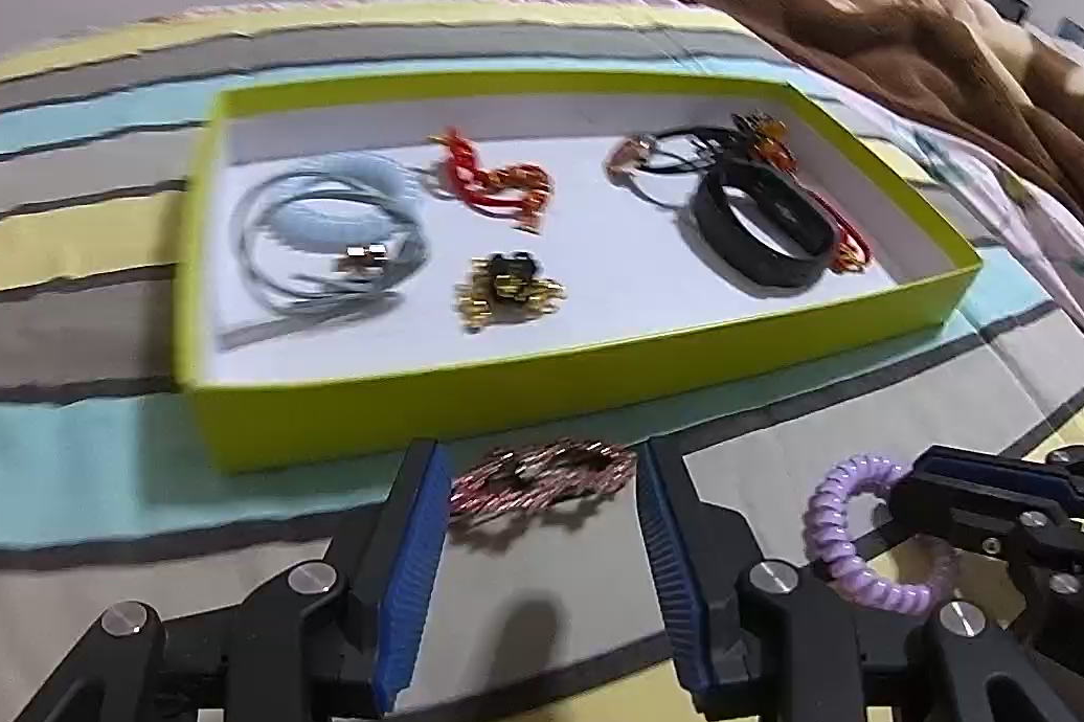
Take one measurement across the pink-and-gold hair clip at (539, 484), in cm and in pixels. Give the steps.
Actual span ≈ 1.7 cm
Edges: (532, 446), (546, 513)
Span in the image = sqrt((546 - 532)^2 + (513 - 446)^2) = 68 px
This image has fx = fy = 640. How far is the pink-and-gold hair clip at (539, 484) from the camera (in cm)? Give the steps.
Distance = focal length * actual span / span in the image = 640 * 1.7 / 68 = 16.0 cm
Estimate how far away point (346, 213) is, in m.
0.223
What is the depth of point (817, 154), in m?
0.304
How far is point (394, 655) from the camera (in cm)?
7.1
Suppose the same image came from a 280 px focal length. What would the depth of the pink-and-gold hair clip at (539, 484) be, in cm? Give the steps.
Distance = focal length * actual span / span in the image = 280 * 1.7 / 68 = 7.0 cm
